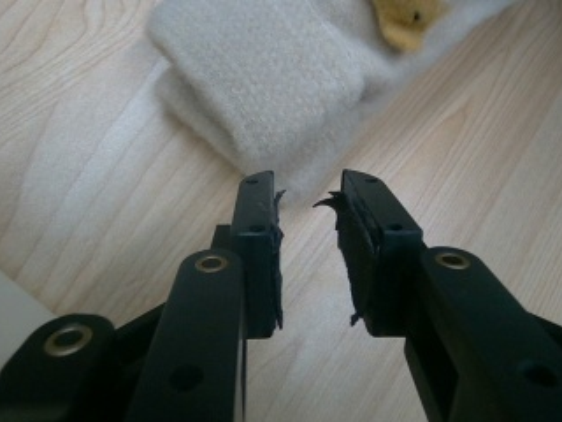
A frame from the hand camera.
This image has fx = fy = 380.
Q: Report the depth value at the spot at (422, 317). In millimeters, please. Leave out the unit.
A: 76
Q: How far from the camera would you say the spot at (267, 382) is in millimeters? Leave out the unit.
A: 145
Q: How far is the spot at (199, 43) from me, looking through this camera in millimeters? Leave out the unit.
A: 138
Q: Compute the depth of the spot at (299, 273) in camera coordinates. In millimeters, please. Leave out the unit.
A: 157
Q: Which is the far one, the spot at (192, 125) or the spot at (253, 301)?
A: spot at (192, 125)
